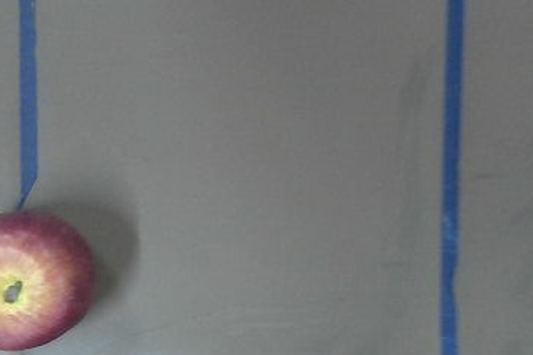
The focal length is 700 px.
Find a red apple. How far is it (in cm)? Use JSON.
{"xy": [20, 270], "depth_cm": 35.7}
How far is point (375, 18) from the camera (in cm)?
39.0
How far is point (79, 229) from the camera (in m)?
0.407
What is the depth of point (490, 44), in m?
0.390
